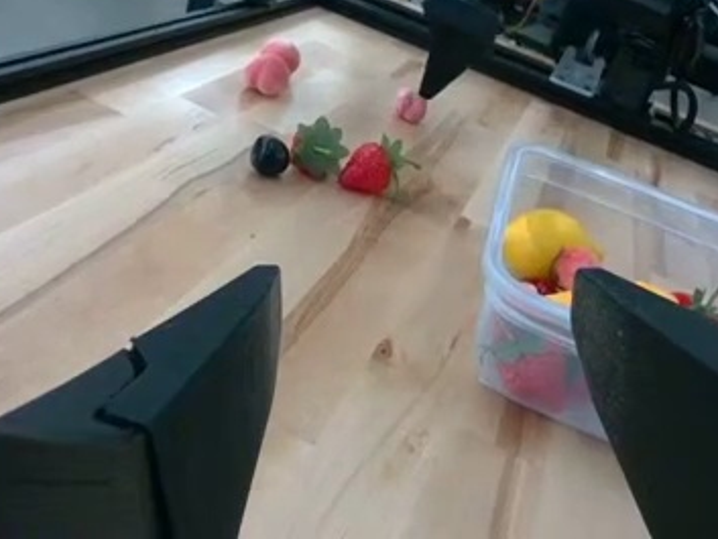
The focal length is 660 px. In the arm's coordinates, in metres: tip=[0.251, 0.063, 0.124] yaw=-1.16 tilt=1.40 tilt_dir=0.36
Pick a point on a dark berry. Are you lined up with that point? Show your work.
Dark berry: at (269, 157)
Where the gripper would land, going straight down: below the image
Gap right in the image: about -0.038 m
Gap up in the image: about 0.298 m
Image right, in the arm's axes = (cos(yaw), sin(yaw)) = (cos(-1.16), sin(-1.16)) = (0.399, -0.917)
Image up, in the arm's axes = (-sin(yaw), cos(yaw)) = (0.917, 0.399)
Move = gap right * image right + gap up * image up = -0.038 * (0.399, -0.917) + 0.298 * (0.917, 0.399) = (0.258, 0.154) m
New position = tip + move = (0.251, 0.063) + (0.258, 0.154) = (0.509, 0.217) m
Length of the move = sqrt(0.258^2 + 0.154^2) = 0.300 m
Lined up (within 0.02 m)? 0.300 >= 0.02, so no
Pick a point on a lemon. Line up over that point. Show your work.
Lemon: at (540, 243)
Where the gripper would land, going straight down: below the image
Gap right in the image: about 0.127 m
Gap up in the image: about 0.232 m
Image right, in the arm's axes = (cos(yaw), sin(yaw)) = (cos(-1.16), sin(-1.16)) = (0.399, -0.917)
Image up, in the arm's axes = (-sin(yaw), cos(yaw)) = (0.917, 0.399)
Move = gap right * image right + gap up * image up = 0.127 * (0.399, -0.917) + 0.232 * (0.917, 0.399) = (0.263, -0.024) m
New position = tip + move = (0.251, 0.063) + (0.263, -0.024) = (0.514, 0.039) m
Length of the move = sqrt(0.263^2 + (-0.024)^2) = 0.264 m
Lined up before the move (within 0.02 m)? 0.264 >= 0.02, so no
